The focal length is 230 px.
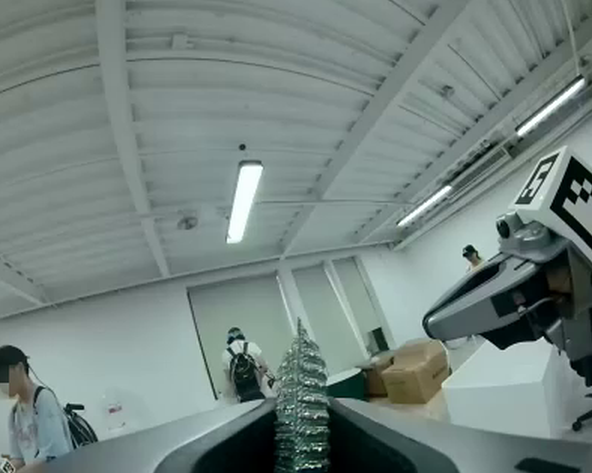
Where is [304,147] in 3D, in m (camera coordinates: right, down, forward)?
(0.076, -0.848, 2.175)

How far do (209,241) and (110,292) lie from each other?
5.263 feet

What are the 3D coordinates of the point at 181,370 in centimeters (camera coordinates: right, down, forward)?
(-152.3, 166.9, 241.9)

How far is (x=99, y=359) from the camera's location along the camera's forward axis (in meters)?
2.064

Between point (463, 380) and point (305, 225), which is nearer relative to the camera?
point (463, 380)

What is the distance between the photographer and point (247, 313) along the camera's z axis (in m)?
3.259

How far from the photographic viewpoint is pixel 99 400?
5.679 ft

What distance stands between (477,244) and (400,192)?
187.1 cm

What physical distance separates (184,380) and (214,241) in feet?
6.211

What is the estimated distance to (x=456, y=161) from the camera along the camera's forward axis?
8.949 feet

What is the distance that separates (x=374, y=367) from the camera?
113.17 inches

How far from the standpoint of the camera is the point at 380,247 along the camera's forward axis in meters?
4.930

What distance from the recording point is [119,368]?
6.928ft

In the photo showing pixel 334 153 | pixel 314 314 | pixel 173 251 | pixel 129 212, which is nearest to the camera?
pixel 129 212

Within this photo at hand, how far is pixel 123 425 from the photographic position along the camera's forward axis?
5.489 feet

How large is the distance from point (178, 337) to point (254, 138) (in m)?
2.582

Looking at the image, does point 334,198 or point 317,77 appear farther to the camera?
point 334,198
